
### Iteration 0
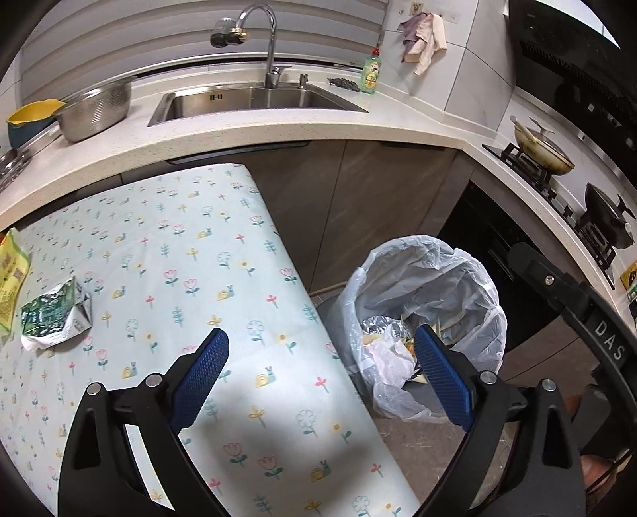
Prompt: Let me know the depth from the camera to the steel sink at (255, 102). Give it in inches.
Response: About 29.7in from the camera.

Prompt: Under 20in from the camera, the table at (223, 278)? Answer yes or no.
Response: Yes.

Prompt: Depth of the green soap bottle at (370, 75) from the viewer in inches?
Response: Maybe 31.6in.


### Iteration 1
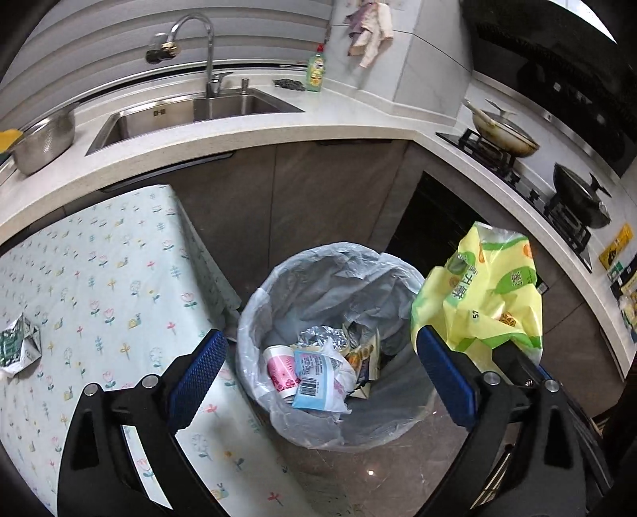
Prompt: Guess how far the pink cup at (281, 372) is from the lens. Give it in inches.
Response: Its depth is about 13.4in.

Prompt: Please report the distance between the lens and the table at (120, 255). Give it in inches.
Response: It's roughly 10.2in from the lens.

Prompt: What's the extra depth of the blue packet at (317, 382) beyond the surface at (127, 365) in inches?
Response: The blue packet at (317, 382) sits 5.0in further back.

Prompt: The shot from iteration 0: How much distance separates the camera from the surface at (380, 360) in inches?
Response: About 15.5in from the camera.

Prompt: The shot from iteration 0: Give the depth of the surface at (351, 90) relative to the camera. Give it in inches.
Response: Roughly 33.4in from the viewpoint.

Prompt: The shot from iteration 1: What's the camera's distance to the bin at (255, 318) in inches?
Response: It's 9.8in away.

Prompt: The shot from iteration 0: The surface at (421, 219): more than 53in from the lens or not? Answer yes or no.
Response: No.

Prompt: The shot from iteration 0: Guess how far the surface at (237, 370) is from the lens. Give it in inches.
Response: Approximately 7.6in.

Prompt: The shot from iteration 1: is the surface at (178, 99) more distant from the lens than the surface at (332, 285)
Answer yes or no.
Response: Yes.

